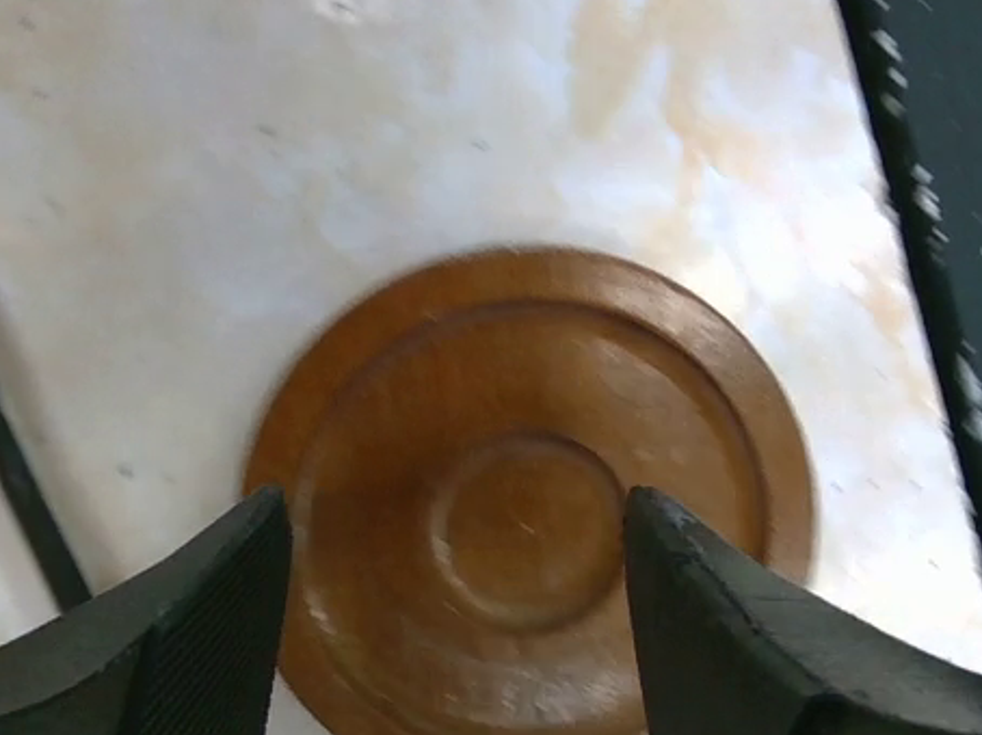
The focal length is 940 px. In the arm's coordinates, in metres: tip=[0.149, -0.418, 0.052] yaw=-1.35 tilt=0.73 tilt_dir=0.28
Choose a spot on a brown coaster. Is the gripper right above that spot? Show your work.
Brown coaster: at (533, 381)
Going straight down, the gripper lands at: (465, 471)
Offset right in the image ≈ 0.013 m
Offset up in the image ≈ 0.018 m
Image right, in the arm's axes = (cos(yaw), sin(yaw)) = (cos(-1.35), sin(-1.35)) = (0.219, -0.976)
Image up, in the arm's axes = (-sin(yaw), cos(yaw)) = (0.976, 0.219)
Move = offset right * image right + offset up * image up = 0.013 * (0.219, -0.976) + 0.018 * (0.976, 0.219) = (0.020, -0.009) m
Goal = tip + move = (0.149, -0.418) + (0.020, -0.009) = (0.169, -0.427) m
Length of the move = sqrt(0.020^2 + (-0.009)^2) = 0.022 m
Lined up (within 0.02 m)? 0.022 >= 0.02, so no
